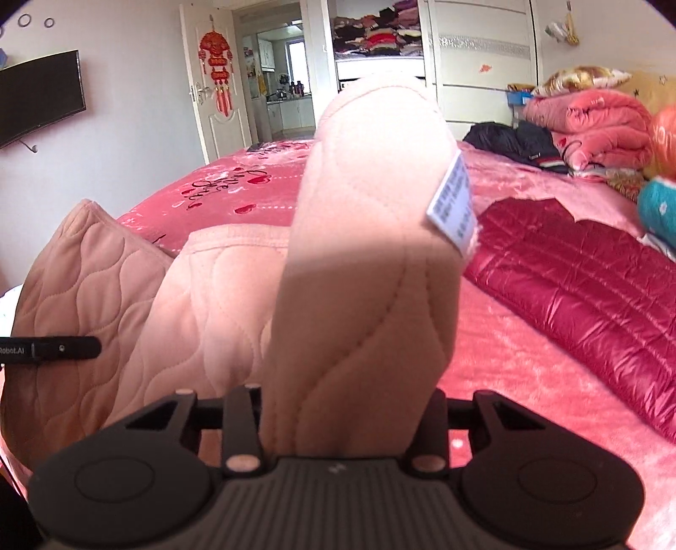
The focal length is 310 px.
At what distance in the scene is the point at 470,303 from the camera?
1.239 ft

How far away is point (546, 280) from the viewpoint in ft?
1.048

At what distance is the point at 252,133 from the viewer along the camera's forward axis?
285.4cm

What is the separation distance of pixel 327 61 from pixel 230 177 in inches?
69.78

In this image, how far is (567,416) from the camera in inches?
8.89

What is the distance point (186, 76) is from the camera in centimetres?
190.3

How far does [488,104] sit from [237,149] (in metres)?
2.256

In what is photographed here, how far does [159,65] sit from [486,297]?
2634mm

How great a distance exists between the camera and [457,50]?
170.1cm

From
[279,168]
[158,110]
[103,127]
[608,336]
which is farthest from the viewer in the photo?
[158,110]

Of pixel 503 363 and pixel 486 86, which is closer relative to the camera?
pixel 503 363

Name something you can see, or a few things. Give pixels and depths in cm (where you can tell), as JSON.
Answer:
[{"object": "wardrobe", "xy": [380, 42], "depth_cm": 188.1}, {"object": "dark red quilted jacket", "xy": [592, 288], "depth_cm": 28.3}, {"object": "white care label", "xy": [453, 203]}]

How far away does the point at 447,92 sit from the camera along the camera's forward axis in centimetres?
193.0

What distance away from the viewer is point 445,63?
70.68 inches

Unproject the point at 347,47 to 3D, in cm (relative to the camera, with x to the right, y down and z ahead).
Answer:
(6.1, -198.8, 193.6)

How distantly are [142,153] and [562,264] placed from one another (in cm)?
235.4

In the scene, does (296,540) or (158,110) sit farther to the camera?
(158,110)

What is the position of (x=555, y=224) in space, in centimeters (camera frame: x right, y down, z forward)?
(33.6, -11.2, 39.8)
